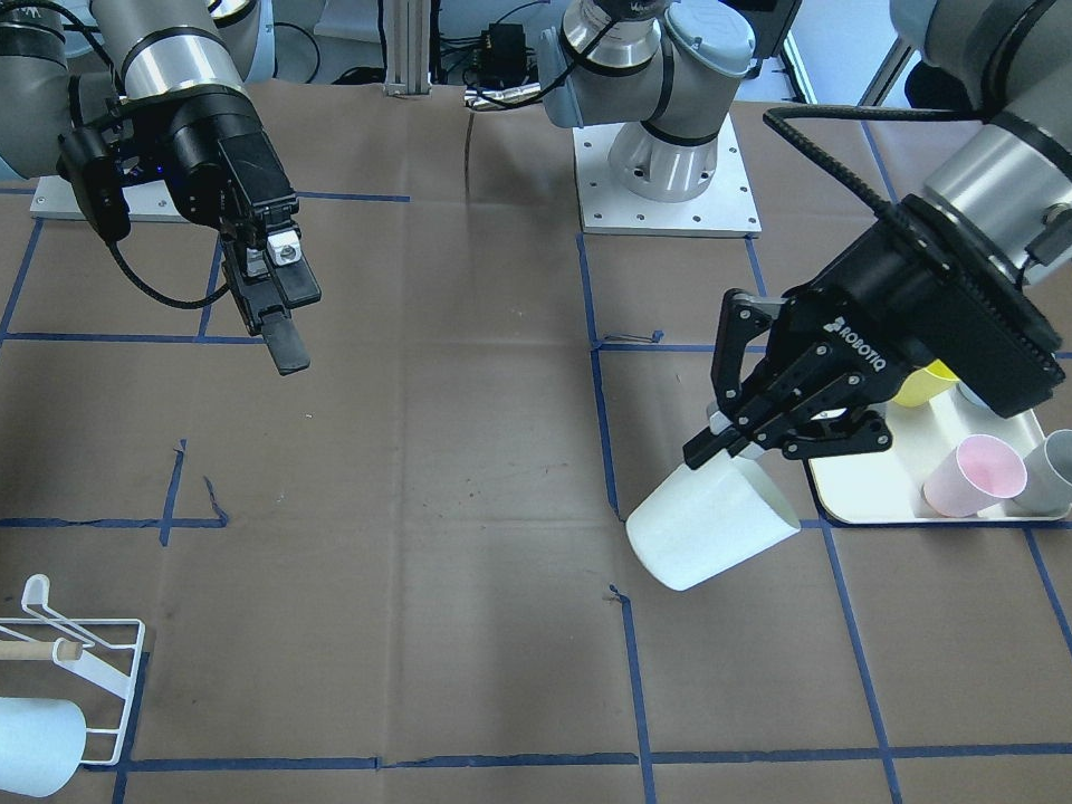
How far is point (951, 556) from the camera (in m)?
0.866
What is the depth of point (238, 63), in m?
0.950
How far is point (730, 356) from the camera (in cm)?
43.2
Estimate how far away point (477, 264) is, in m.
1.039
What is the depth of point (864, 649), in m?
0.810
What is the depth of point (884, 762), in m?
0.755
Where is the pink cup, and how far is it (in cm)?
(984, 471), 87.3 cm
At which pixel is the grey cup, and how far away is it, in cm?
(1066, 466), 88.0 cm
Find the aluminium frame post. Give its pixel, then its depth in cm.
(407, 22), 109.0 cm
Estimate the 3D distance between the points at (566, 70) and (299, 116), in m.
0.446
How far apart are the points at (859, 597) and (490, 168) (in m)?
0.729
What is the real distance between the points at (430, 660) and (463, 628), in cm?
4.7
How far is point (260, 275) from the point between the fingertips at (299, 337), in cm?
6.1
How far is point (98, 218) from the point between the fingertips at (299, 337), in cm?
15.9
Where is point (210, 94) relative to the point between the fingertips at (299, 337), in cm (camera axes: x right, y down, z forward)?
-6.1, -15.9, 1.4
